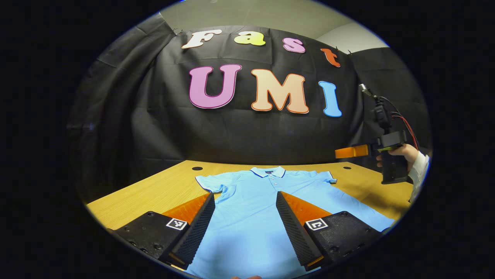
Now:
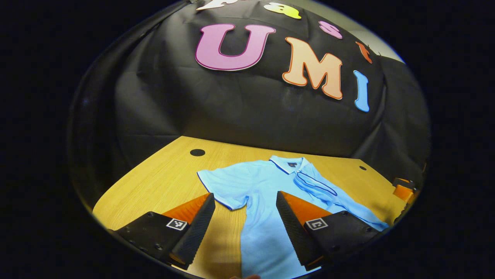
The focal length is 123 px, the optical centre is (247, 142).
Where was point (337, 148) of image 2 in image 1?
[317, 154]
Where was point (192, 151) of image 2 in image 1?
[192, 168]
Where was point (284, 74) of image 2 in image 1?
[252, 104]
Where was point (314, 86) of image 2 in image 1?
[280, 108]
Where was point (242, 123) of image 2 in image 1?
[228, 146]
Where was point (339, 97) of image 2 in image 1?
[306, 111]
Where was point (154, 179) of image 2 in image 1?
[167, 181]
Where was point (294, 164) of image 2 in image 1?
[271, 172]
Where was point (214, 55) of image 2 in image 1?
[202, 96]
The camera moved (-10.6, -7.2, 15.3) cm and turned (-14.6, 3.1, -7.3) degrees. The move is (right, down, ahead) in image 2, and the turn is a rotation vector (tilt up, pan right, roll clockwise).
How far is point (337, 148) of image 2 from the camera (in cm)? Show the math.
In image 1: (317, 154)
Lens distortion: too large to triangulate
Depth by eye: about 54.6 cm
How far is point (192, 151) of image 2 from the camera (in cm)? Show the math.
In image 1: (192, 168)
Lens distortion: too large to triangulate
Depth by eye: about 40.4 cm
